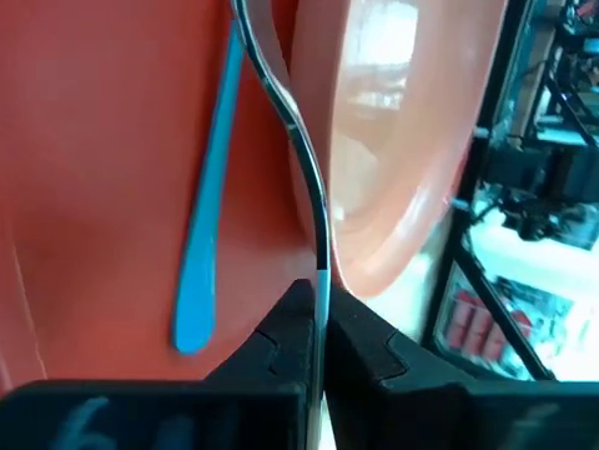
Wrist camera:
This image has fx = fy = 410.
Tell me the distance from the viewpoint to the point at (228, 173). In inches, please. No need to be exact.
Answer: 6
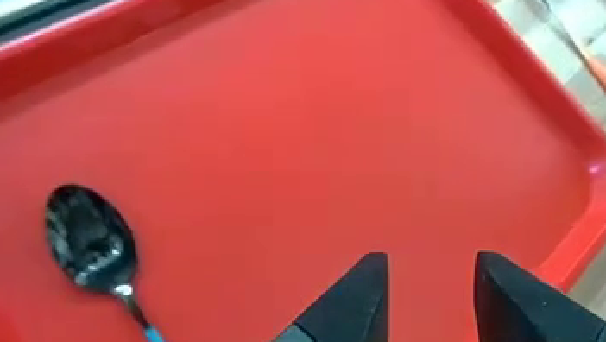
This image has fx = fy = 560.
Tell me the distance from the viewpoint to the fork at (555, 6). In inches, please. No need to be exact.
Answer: 22
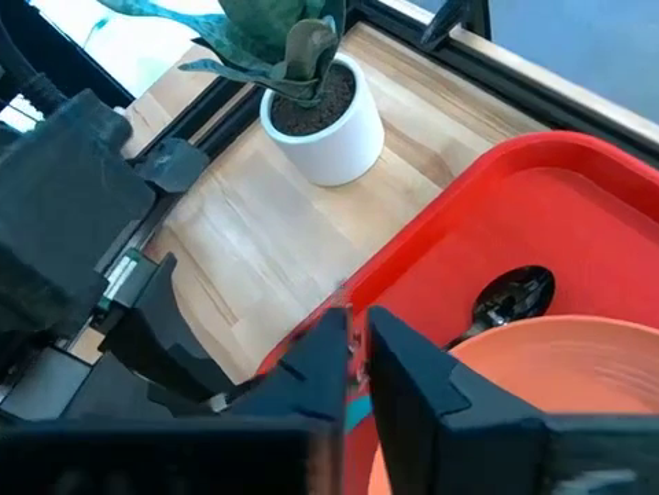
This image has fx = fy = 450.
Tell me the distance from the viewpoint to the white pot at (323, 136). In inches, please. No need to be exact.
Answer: 14
